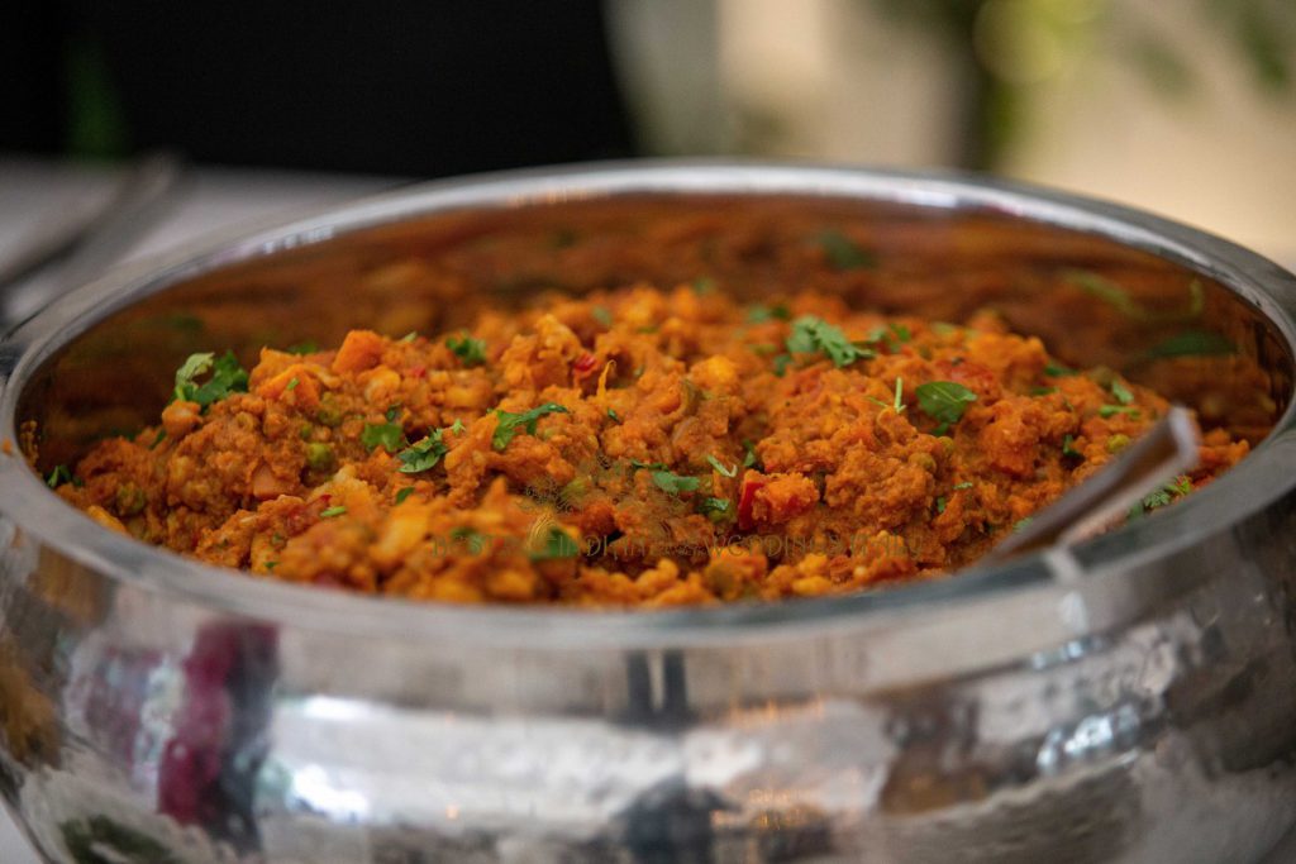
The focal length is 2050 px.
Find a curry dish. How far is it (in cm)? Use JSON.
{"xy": [623, 452], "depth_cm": 49.2}
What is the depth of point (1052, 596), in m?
0.384
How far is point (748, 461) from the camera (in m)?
0.502
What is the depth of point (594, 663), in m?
0.375
